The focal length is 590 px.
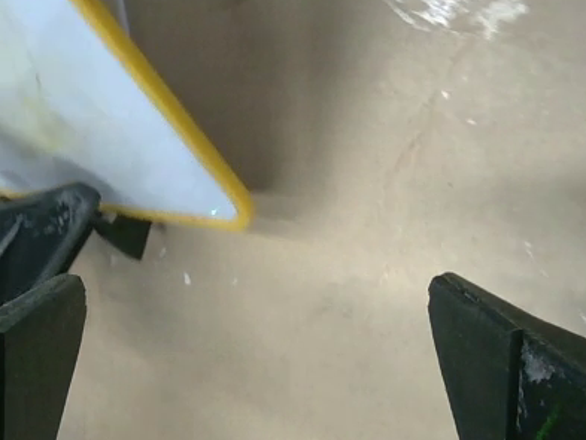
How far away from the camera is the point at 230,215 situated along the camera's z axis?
0.717 ft

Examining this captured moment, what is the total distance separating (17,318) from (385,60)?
0.140 meters

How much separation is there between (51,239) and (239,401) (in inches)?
4.98

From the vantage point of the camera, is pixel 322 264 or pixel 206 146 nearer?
pixel 206 146

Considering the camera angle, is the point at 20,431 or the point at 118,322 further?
the point at 118,322

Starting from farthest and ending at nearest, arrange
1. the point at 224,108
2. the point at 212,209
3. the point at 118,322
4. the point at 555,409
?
the point at 118,322 > the point at 224,108 > the point at 212,209 > the point at 555,409

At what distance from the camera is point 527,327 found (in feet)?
0.351

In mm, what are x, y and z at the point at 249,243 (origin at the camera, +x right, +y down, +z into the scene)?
(-20, 11, 265)

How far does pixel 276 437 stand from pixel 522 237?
166mm

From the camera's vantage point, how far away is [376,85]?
0.658 feet

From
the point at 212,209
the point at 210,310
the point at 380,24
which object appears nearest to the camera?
the point at 380,24

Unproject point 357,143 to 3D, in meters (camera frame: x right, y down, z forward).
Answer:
(0.023, -0.027, 0.212)

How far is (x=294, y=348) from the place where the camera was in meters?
0.262

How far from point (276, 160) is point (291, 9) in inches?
2.30

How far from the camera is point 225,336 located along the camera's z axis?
0.964 ft

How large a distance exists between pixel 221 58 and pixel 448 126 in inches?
4.18

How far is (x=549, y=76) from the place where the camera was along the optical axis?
0.164 meters

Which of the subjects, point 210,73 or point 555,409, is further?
point 210,73

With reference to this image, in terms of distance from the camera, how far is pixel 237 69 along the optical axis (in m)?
0.242

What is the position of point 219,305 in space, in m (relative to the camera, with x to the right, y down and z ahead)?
(-0.036, 0.042, 0.290)

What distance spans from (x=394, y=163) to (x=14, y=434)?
144mm

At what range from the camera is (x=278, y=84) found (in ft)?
0.754

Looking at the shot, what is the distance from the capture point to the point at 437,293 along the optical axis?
148 millimetres
